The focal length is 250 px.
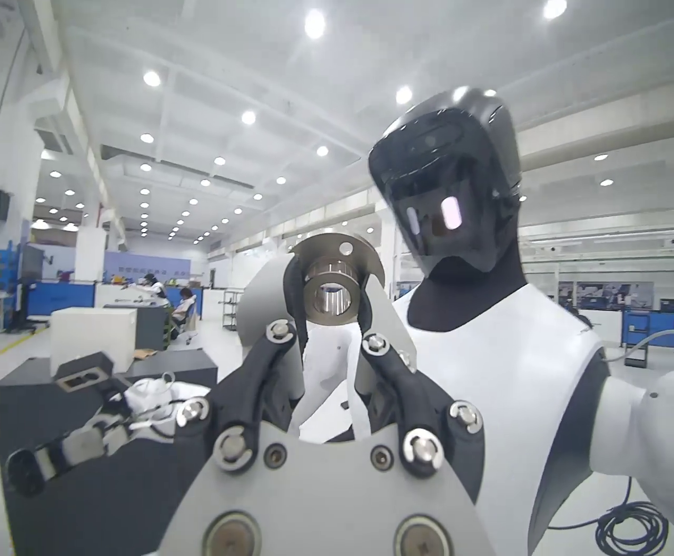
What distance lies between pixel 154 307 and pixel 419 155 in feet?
12.591

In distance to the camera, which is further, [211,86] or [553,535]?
[211,86]

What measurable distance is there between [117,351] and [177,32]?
5.249 m

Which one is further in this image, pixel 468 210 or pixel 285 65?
pixel 285 65

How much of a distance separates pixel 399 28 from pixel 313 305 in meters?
5.239

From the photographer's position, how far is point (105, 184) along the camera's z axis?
22.335ft

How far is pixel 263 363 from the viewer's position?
0.079m

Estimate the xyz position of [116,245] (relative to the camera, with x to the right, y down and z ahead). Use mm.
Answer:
(-6285, -1078, 7178)

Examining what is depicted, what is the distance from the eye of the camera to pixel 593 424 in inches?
8.23

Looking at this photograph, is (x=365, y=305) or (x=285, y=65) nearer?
(x=365, y=305)

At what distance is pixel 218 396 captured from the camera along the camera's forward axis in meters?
0.074

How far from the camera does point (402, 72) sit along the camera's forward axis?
4.210 metres

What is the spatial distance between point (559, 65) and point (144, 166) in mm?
9372

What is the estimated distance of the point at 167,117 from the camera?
5.223 metres

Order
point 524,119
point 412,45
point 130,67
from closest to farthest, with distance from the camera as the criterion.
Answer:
point 412,45 → point 130,67 → point 524,119

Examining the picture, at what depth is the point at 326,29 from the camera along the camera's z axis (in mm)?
3636

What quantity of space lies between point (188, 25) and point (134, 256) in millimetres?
5879

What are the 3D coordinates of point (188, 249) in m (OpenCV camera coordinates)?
(-4.624, -1.058, 8.174)

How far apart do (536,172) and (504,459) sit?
24.500 feet

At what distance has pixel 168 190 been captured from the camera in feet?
24.373

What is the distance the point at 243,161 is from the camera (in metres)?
6.607

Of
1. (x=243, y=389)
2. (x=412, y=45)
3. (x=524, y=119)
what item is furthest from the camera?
(x=524, y=119)

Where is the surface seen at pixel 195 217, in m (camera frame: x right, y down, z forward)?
(-4.323, -2.095, 8.023)
